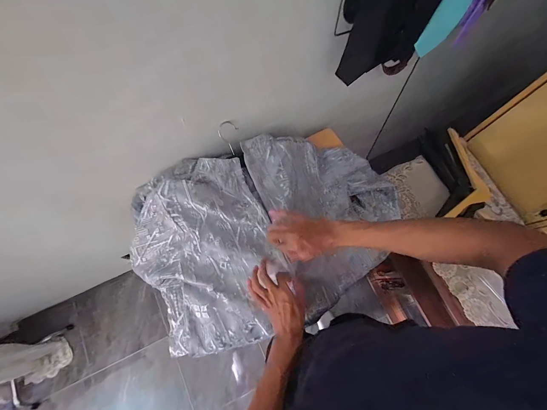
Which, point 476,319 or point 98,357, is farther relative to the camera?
point 98,357

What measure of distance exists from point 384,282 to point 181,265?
93.8cm

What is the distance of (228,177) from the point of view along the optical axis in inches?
25.44

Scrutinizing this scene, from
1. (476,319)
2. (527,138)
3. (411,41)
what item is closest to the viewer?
(411,41)

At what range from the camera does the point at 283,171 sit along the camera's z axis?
2.204 feet

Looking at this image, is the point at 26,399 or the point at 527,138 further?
the point at 26,399

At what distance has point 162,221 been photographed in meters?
0.64

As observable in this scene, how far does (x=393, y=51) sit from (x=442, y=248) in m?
0.47

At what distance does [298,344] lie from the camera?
0.46m

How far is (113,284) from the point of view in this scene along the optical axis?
1325 millimetres

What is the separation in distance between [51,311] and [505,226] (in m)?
1.76

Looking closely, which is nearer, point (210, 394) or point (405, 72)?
point (405, 72)

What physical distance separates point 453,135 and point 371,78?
358mm

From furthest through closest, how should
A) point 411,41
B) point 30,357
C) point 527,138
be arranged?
1. point 30,357
2. point 527,138
3. point 411,41

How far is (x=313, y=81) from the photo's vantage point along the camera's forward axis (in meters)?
0.80

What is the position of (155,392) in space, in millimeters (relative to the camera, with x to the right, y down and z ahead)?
(-573, 916, 1246)

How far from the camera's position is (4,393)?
111.2cm

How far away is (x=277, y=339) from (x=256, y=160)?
419 mm

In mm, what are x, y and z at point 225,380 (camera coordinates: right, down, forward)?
(-240, 874, 1269)

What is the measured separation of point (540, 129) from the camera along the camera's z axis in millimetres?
843

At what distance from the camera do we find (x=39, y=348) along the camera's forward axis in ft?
4.03

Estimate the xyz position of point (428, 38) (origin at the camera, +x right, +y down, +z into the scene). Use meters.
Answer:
(0.349, -0.376, 0.575)

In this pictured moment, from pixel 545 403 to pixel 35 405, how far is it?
191.0 cm
